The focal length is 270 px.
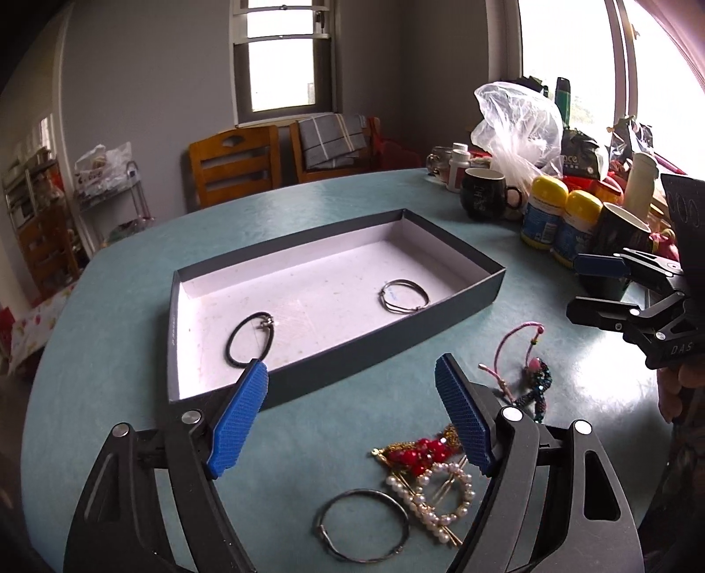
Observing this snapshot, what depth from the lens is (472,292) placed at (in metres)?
0.214

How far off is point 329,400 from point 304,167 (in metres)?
1.124

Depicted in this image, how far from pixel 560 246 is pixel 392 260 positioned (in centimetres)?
25.7

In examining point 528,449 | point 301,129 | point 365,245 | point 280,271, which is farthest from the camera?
point 301,129

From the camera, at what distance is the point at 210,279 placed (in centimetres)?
27.0

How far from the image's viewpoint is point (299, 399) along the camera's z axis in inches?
7.13

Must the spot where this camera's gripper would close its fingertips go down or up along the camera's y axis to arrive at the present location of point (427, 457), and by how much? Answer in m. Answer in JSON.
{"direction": "down", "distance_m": 0.063}

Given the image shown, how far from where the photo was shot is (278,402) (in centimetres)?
17.3

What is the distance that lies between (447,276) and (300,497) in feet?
0.842

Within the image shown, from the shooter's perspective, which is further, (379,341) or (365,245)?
(365,245)

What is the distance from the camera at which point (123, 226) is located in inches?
34.33

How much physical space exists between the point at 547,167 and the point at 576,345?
35.9cm

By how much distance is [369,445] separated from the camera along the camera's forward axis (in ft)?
0.501

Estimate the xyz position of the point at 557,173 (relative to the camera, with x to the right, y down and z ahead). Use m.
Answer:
(0.376, -0.216, 0.358)

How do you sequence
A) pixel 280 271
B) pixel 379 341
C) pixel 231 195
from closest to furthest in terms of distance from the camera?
pixel 379 341 → pixel 280 271 → pixel 231 195

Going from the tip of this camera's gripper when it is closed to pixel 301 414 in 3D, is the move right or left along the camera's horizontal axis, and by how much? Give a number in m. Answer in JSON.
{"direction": "left", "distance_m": 0.035}

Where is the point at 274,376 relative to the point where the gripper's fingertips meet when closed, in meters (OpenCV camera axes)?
(-0.047, 0.017, 0.023)

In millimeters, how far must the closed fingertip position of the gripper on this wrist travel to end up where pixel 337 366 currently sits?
52

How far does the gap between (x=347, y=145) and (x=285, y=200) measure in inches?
30.10

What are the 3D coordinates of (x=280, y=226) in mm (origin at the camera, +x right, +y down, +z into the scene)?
(-114, -103, 412)

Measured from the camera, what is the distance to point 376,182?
1.960 feet

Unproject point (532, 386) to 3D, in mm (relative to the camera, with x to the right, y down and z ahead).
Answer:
(140, 74, 167)

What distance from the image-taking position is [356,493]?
127 millimetres

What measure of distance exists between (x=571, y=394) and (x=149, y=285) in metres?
0.494

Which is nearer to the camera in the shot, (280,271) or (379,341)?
(379,341)

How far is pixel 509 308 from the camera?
0.815 feet

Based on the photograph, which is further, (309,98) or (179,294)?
(309,98)
